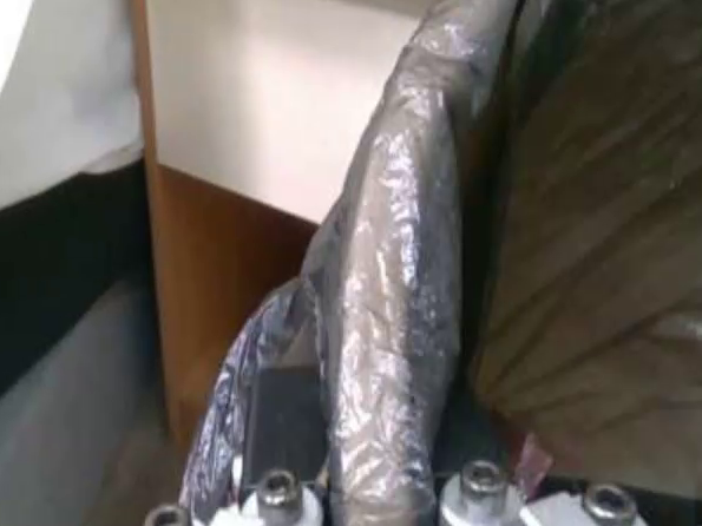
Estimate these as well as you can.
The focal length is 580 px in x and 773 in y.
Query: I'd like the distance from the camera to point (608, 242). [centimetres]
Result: approximately 20.2 centimetres
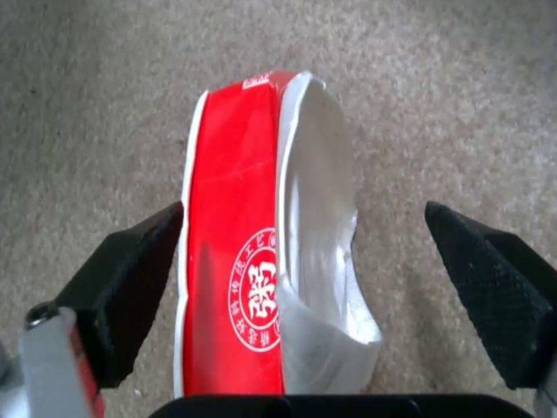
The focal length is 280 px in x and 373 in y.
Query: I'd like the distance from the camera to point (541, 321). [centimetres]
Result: approximately 6.9 centimetres
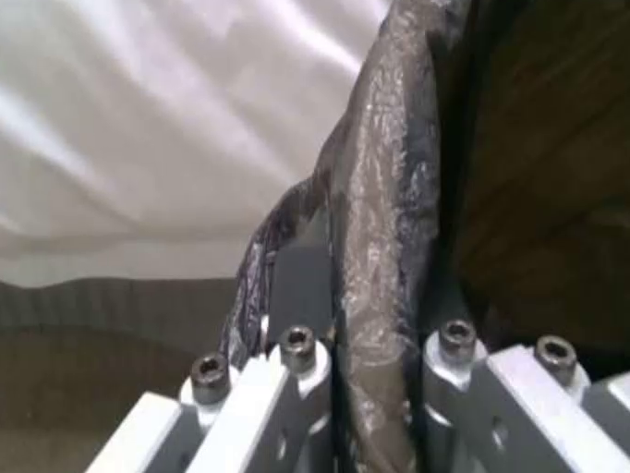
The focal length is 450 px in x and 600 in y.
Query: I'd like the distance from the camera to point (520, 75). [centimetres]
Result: approximately 16.4 centimetres
